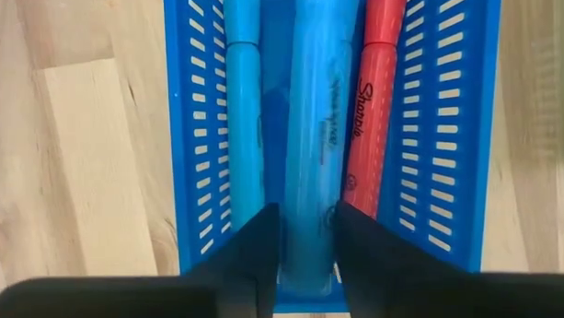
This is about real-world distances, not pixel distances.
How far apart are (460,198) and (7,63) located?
235 mm

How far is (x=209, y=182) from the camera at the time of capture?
128 millimetres

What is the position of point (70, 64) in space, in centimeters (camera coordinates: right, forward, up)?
(-11.6, 16.1, 5.1)

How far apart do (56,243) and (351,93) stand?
0.189 meters

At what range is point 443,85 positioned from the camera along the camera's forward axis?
124 mm

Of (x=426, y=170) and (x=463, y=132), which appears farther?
(x=426, y=170)

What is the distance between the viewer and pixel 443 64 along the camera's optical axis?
0.405 ft

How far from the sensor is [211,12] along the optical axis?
13.2 centimetres

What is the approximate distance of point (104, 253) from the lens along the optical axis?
0.173 metres

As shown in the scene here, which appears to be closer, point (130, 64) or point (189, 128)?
point (189, 128)

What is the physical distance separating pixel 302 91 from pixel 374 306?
0.064 metres

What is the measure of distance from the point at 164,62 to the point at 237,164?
0.230 ft

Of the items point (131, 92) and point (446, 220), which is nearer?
point (446, 220)

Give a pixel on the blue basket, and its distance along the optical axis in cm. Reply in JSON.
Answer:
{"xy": [447, 134], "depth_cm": 12.3}

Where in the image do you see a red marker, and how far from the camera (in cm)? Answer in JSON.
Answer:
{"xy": [369, 116], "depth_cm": 14.5}

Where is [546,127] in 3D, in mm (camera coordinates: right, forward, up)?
(146, 164, 17)

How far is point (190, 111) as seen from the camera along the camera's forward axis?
112 mm

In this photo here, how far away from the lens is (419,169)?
142 millimetres

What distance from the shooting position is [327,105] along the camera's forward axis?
9.5cm

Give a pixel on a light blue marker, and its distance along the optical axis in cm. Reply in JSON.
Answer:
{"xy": [317, 116], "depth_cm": 9.5}
